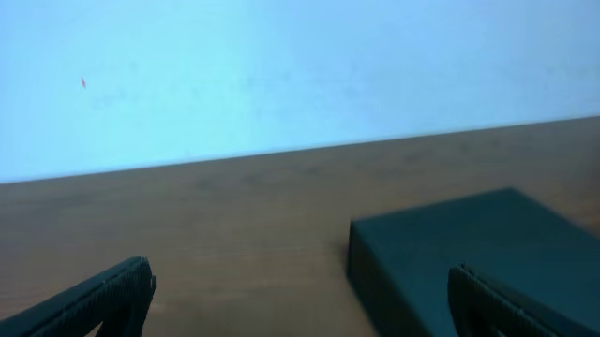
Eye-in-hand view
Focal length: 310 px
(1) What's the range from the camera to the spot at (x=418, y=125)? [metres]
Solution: 0.682 m from the camera.
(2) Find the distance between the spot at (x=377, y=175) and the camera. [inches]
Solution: Somewhere near 20.5 in.
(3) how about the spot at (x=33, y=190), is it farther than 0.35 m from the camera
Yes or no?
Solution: yes
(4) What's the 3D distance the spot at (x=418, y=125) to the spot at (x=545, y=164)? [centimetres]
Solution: Around 24.2 cm.
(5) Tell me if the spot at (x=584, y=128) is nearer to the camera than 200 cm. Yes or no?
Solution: yes
